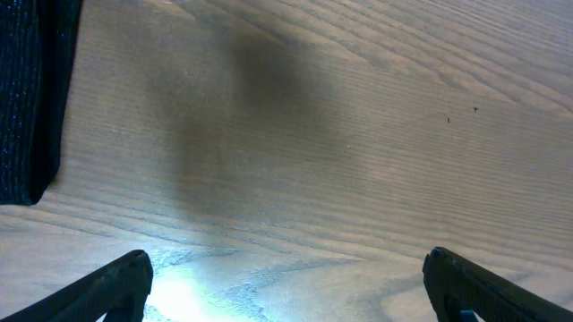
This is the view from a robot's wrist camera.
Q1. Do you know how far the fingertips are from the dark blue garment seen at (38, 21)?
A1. Approx. 22.6 cm

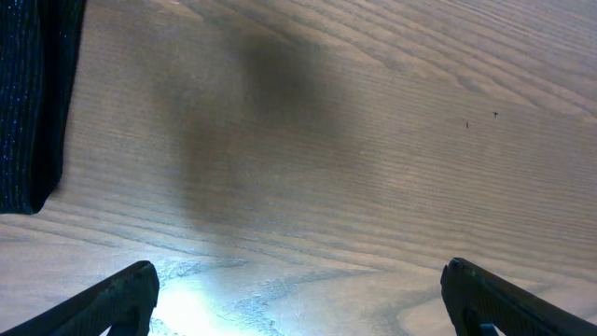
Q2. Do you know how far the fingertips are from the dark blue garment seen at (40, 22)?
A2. Approx. 22.8 cm

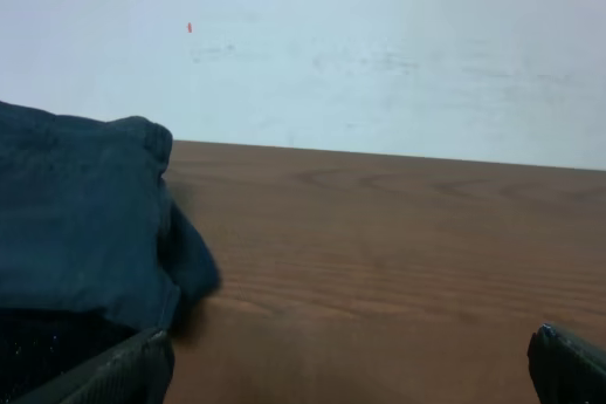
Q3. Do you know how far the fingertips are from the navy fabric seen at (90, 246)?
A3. Approx. 19.8 cm

